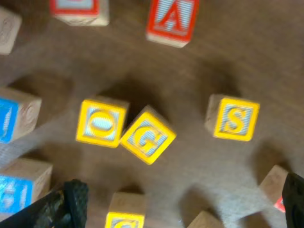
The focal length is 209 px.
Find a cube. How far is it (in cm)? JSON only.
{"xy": [172, 18], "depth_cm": 14.1}
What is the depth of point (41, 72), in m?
0.168
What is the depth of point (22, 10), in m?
0.157
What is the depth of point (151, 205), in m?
0.203
